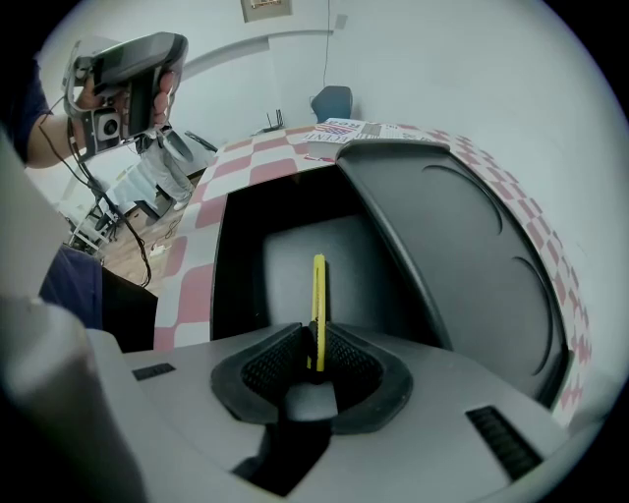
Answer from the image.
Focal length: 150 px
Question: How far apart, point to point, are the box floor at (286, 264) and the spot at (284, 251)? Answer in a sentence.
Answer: The segment joining the box floor at (286, 264) and the spot at (284, 251) has a length of 1.4 cm.

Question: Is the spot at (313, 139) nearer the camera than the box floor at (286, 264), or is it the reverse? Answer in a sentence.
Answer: In the comparison between the spot at (313, 139) and the box floor at (286, 264), the closer to the camera is the box floor at (286, 264).

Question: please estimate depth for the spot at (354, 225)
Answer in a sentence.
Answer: The distance from the camera to the spot at (354, 225) is 15.5 cm.

